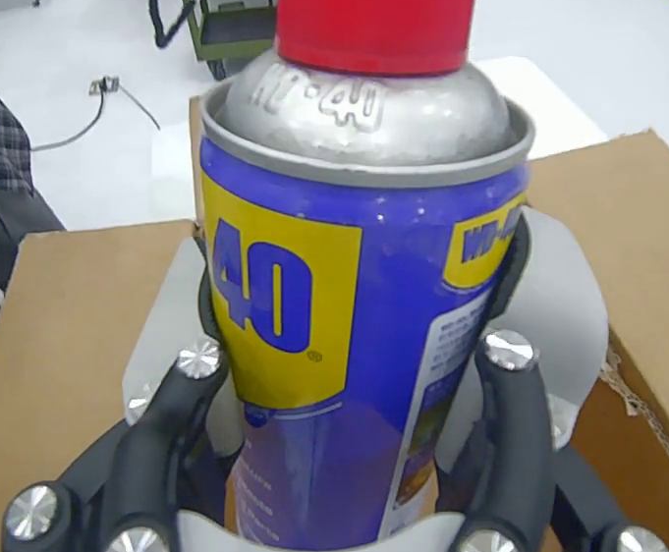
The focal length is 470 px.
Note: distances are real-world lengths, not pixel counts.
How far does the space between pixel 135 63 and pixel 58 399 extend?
2.244 metres

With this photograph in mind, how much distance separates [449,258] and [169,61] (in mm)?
2343

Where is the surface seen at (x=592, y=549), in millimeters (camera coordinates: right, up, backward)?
(38, -41, -70)

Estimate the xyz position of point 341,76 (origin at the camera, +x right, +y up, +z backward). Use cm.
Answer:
(0.1, 3.2, -7.3)

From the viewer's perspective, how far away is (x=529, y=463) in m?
0.070

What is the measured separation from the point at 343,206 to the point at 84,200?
1715mm

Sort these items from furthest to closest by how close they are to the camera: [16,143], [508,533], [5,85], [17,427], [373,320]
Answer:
[5,85], [16,143], [17,427], [373,320], [508,533]

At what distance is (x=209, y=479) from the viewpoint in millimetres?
87

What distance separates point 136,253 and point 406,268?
0.282m

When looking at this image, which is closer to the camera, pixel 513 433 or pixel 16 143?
pixel 513 433

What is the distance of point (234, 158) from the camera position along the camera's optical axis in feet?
0.246

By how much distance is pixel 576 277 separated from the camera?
90 millimetres

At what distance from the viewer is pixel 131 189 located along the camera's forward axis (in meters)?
1.561

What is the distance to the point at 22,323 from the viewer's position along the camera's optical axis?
0.283m

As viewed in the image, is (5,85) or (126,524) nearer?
(126,524)

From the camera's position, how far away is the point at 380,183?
0.228 feet

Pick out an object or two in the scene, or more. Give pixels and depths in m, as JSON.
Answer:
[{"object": "spray can", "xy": [352, 291], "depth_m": 0.078}]

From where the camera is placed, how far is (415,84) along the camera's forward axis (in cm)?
7.4
